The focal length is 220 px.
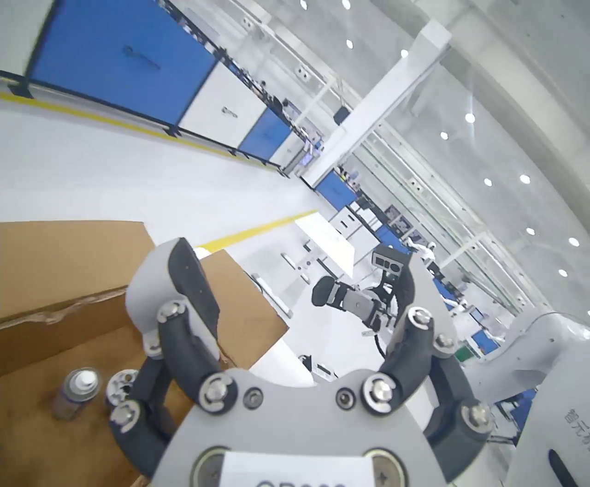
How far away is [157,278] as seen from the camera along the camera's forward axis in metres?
0.082

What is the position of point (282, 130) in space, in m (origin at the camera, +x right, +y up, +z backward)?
(-0.291, 2.151, -4.133)

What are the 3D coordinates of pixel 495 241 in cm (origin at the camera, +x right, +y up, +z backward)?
(544.8, 7.2, -582.5)

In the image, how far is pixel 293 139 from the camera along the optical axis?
4.681 m

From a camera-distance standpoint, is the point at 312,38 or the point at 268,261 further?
the point at 312,38

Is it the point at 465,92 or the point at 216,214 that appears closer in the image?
the point at 216,214

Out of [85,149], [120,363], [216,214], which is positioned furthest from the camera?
[216,214]

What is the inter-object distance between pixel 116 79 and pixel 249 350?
2.537 metres

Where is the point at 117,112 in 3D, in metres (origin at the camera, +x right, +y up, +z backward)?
(-1.747, 1.277, -2.012)

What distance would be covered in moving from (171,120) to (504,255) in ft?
26.490

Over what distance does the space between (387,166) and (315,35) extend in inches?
155.38

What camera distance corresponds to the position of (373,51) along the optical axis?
16.345 ft

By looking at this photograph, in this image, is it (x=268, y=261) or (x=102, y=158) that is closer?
(x=102, y=158)

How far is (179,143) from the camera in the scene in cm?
255.3

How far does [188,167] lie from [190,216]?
821 millimetres

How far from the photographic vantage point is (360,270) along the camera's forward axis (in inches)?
163.07

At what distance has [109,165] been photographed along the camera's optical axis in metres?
1.520

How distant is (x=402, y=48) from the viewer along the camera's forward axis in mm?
4546

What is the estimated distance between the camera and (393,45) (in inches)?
181.50

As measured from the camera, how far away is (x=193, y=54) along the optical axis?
203.7 centimetres

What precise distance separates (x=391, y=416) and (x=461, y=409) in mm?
26

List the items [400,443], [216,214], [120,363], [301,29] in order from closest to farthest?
1. [400,443]
2. [120,363]
3. [216,214]
4. [301,29]

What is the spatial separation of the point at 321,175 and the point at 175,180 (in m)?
4.279
